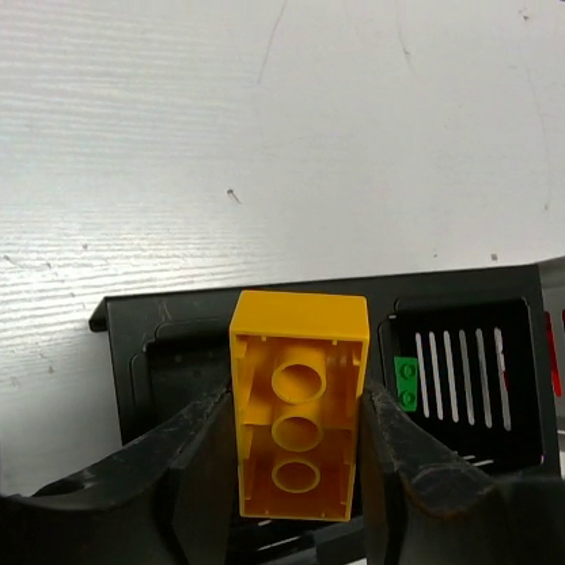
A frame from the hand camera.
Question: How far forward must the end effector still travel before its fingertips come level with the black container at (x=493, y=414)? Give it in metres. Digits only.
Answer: 0.055

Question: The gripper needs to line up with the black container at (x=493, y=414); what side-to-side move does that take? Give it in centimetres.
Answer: 9.2 to the right

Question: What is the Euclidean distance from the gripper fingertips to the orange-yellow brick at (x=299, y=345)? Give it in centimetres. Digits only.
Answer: 2.7

